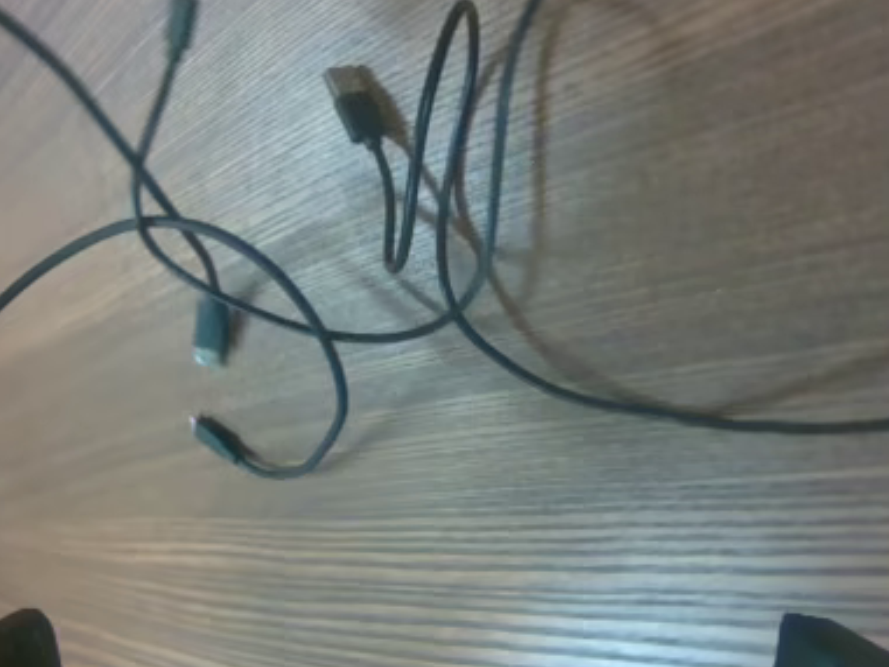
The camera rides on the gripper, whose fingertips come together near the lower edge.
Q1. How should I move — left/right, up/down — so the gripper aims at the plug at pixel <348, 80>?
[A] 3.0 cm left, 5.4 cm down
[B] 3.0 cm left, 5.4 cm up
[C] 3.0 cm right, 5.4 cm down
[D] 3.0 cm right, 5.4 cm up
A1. [B] 3.0 cm left, 5.4 cm up

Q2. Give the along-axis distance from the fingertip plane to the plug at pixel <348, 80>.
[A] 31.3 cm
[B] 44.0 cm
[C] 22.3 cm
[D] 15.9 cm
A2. [C] 22.3 cm

